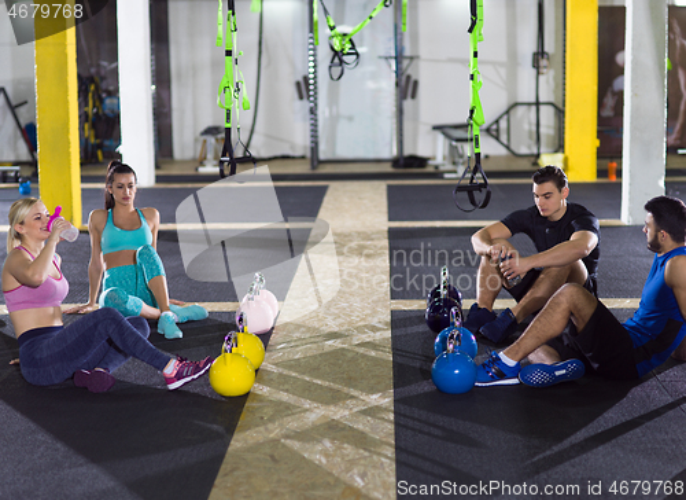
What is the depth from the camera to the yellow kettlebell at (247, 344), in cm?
364.1
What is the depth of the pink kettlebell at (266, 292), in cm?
434.4
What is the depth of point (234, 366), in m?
3.340
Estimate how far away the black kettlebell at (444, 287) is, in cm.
428.9
